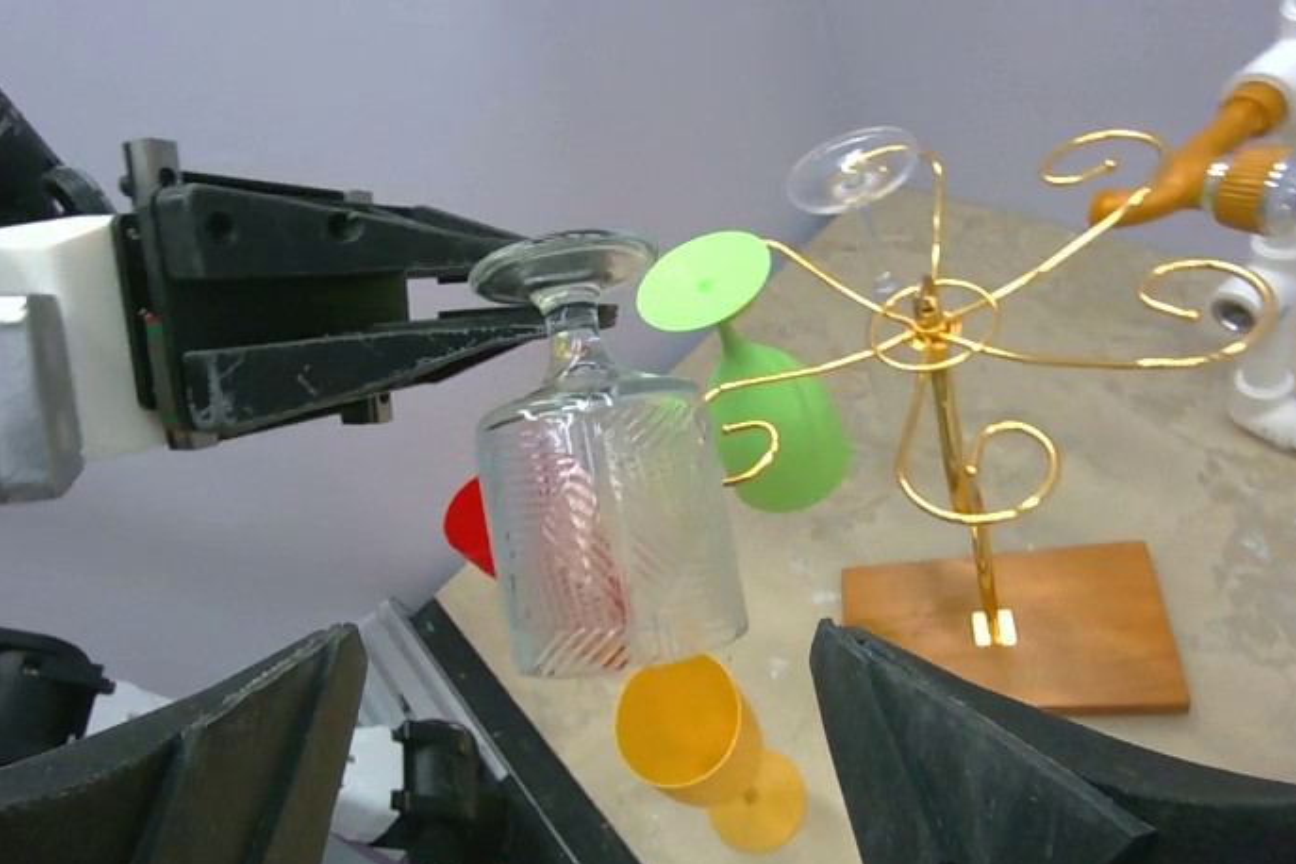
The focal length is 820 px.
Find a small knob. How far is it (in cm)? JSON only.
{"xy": [1264, 180], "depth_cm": 35.6}
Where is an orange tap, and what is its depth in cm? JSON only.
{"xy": [1253, 108], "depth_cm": 40.0}
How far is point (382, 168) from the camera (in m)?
0.67
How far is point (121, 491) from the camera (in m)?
0.67
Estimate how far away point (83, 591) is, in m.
0.69
